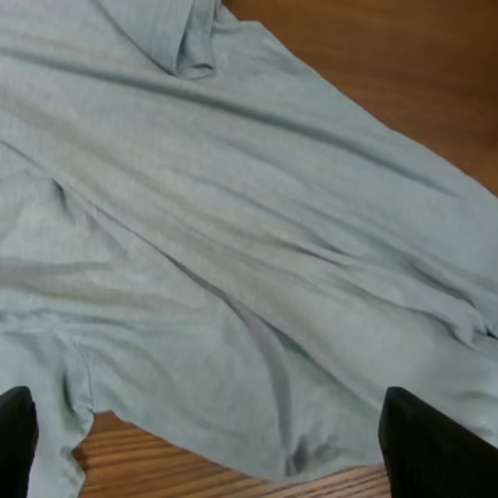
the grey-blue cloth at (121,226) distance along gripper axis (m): 0.21
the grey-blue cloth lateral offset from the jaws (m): left 0.06
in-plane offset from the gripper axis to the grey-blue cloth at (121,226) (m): left 0.06, down 0.05
